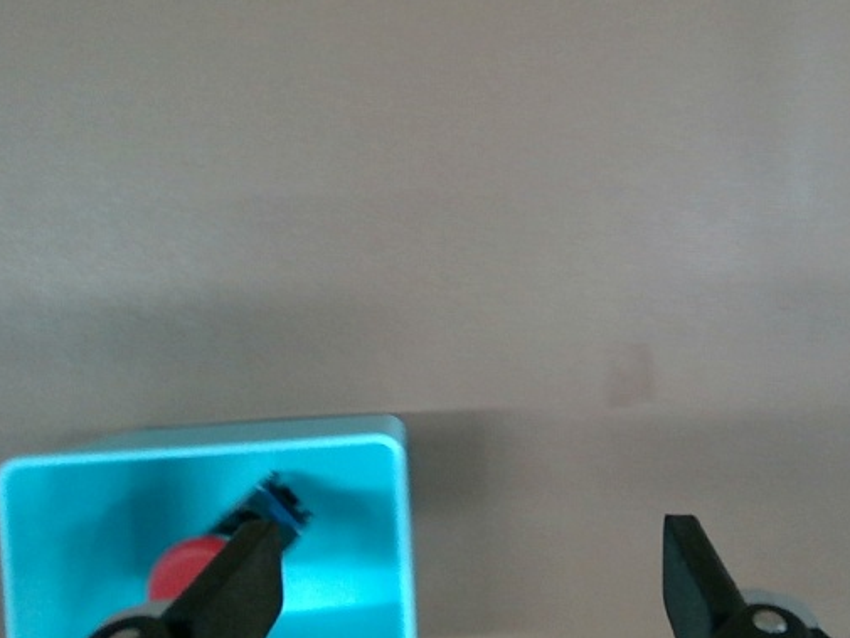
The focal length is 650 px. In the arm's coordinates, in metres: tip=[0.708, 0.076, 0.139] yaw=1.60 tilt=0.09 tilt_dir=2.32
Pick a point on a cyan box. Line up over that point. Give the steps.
Cyan box: pixel (91, 514)
Going straight down, the gripper lands at: (475, 406)
Gap right in the picture ≈ -0.163 m
Gap up in the picture ≈ -0.033 m
Picture right, in the arm's axes = (cos(yaw), sin(yaw)) = (cos(1.60), sin(1.60)) = (-0.029, 1.000)
Picture up, in the arm's axes = (-sin(yaw), cos(yaw)) = (-1.000, -0.029)
Move = gap right · picture right + gap up · picture up = -0.163 · (-0.029, 1.000) + (-0.033) · (-1.000, -0.029) = (0.038, -0.162) m
Goal = tip + move = (0.708, 0.076) + (0.038, -0.162) = (0.746, -0.086) m
Distance to move = √(0.038² + (-0.162)²) = 0.166 m
Already lined up (within 0.02 m)? 0.166 ≥ 0.02, so no
